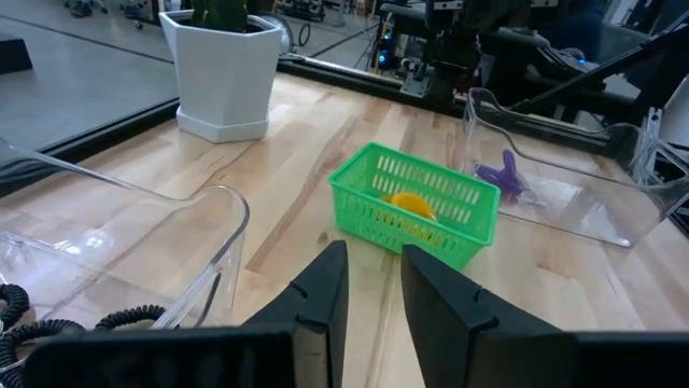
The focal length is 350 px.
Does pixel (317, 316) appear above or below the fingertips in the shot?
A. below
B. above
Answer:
A. below
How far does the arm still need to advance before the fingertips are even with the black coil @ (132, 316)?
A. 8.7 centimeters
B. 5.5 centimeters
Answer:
A. 8.7 centimeters
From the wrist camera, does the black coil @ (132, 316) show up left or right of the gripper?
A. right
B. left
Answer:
B. left
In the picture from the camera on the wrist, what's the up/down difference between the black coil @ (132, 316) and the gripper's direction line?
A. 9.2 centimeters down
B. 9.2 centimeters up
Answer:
A. 9.2 centimeters down
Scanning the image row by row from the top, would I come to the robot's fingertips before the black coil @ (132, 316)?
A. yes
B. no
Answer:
A. yes
